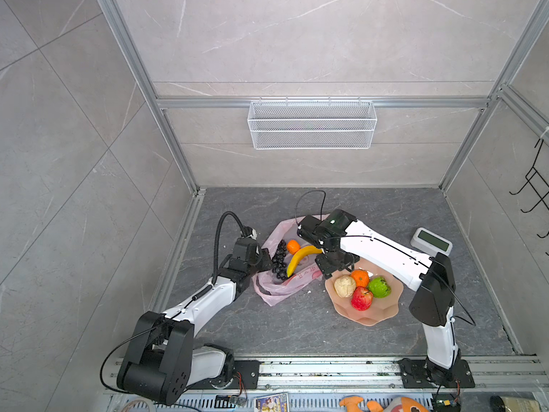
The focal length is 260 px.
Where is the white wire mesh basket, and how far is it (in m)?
(271, 127), 0.901 m
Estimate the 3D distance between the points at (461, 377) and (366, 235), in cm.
55.8
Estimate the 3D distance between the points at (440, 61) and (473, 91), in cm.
18.4
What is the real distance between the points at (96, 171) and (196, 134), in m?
0.427
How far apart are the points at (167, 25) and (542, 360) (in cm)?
148.3
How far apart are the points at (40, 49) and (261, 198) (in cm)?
78.7
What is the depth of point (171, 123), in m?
1.015
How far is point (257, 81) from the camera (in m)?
0.893
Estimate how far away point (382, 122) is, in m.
1.018
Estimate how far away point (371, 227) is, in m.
1.083
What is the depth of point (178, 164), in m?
1.122
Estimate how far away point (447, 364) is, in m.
0.619
